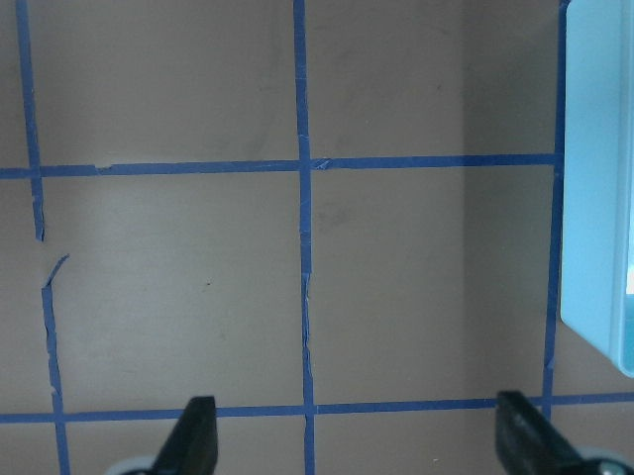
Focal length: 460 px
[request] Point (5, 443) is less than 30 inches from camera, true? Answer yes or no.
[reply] Yes.
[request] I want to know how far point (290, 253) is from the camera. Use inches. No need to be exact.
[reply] 17
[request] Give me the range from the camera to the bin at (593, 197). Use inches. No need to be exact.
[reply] 15
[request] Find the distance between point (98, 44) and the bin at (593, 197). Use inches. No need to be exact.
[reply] 18
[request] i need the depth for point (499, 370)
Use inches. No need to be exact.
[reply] 18
